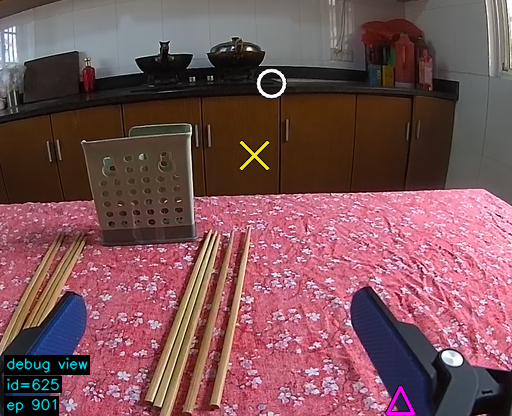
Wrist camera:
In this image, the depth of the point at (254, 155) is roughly 1.6 m.
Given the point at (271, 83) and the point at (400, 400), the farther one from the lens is the point at (271, 83).
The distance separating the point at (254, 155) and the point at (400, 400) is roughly 1.5 m.
